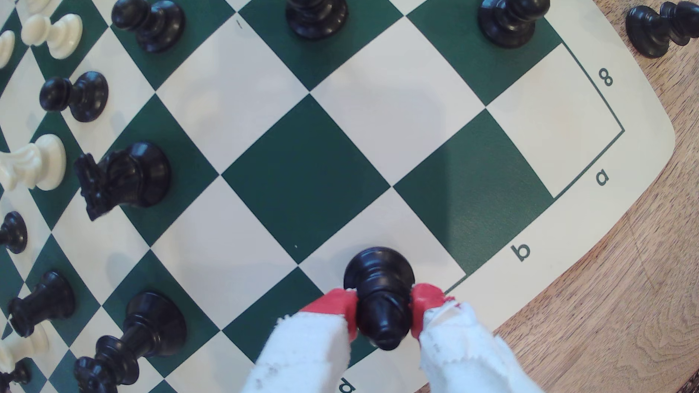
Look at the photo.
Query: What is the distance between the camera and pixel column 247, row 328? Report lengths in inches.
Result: The depth is 5.5 inches.
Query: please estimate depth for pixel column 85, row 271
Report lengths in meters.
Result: I'd say 0.142 meters.
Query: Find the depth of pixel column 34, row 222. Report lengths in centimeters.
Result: Somewhere near 14.1 centimeters.
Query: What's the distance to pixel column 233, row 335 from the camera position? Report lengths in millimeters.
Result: It's roughly 141 millimeters from the lens.
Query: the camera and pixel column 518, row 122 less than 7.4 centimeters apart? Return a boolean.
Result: false
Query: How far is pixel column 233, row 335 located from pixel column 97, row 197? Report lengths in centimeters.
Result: roughly 6.6 centimeters
